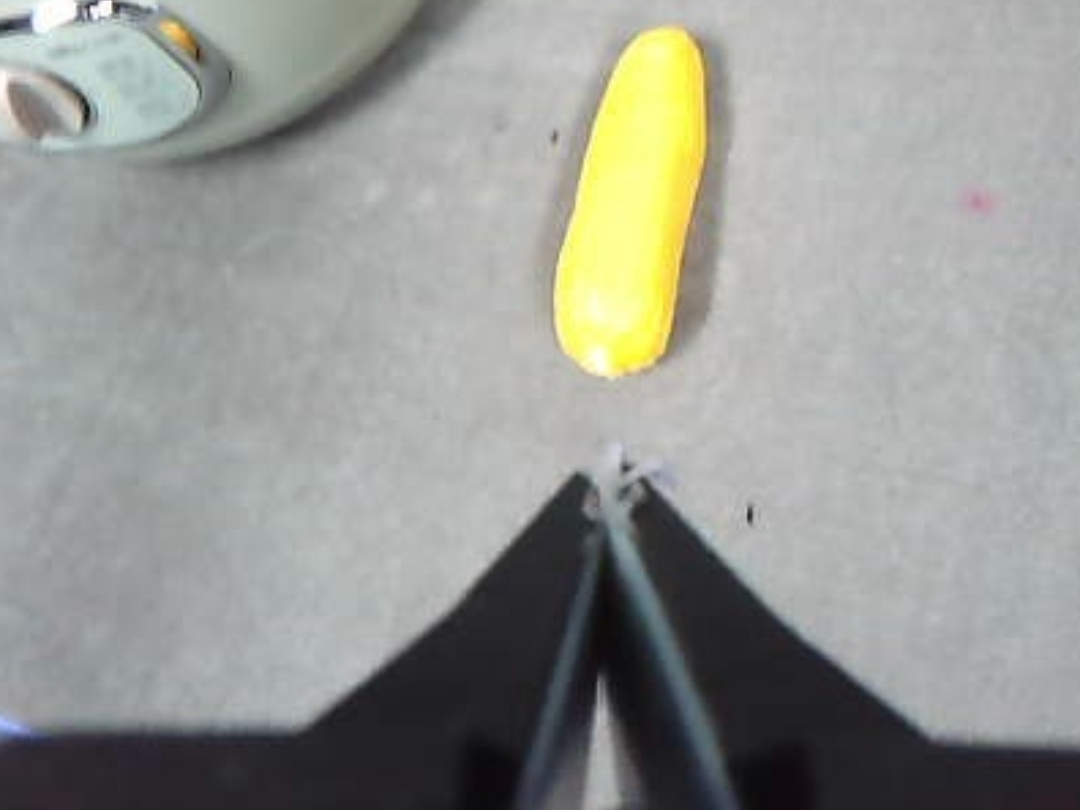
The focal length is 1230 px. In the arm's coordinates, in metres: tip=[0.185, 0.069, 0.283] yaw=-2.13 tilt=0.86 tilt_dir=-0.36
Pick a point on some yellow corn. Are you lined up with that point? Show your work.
Yellow corn: at (617, 268)
Spot straight below the gripper: (821, 781)
Error right in the picture ≈ -0.053 m
Error up in the picture ≈ 0.154 m
Picture right, in the arm's axes = (cos(yaw), sin(yaw)) = (cos(-2.13), sin(-2.13)) = (-0.531, -0.848)
Picture up, in the arm's axes = (-sin(yaw), cos(yaw)) = (0.848, -0.531)
Move = error right × picture right + error up × picture up = -0.053 × (-0.531, -0.848) + 0.154 × (0.848, -0.531) = (0.159, -0.037) m
Goal = tip + move = (0.185, 0.069) + (0.159, -0.037) = (0.344, 0.032) m
Length of the move = √(0.159² + (-0.037)²) = 0.163 m
Lined up (within 0.02 m)? 0.163 ≥ 0.02, so no
